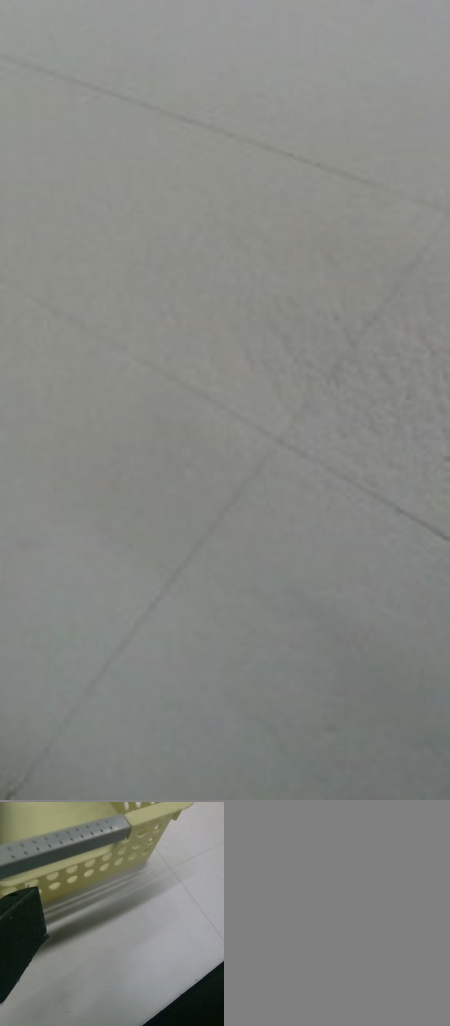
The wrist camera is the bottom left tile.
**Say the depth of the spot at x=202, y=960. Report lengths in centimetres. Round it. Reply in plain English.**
The camera is separated from the spot at x=202, y=960 by 18 centimetres.

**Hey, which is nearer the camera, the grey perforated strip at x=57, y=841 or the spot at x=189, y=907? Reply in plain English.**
Between the grey perforated strip at x=57, y=841 and the spot at x=189, y=907, the lens is nearest to the grey perforated strip at x=57, y=841.

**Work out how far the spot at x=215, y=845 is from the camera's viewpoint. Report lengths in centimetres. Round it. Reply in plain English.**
In this image, the depth of the spot at x=215, y=845 is roughly 24 centimetres.

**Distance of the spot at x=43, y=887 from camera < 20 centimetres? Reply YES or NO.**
YES

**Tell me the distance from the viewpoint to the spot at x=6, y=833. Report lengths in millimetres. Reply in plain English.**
The spot at x=6, y=833 sits 200 millimetres from the camera.

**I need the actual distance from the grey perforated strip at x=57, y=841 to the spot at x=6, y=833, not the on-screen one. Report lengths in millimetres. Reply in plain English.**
The distance separating the grey perforated strip at x=57, y=841 and the spot at x=6, y=833 is roughly 125 millimetres.

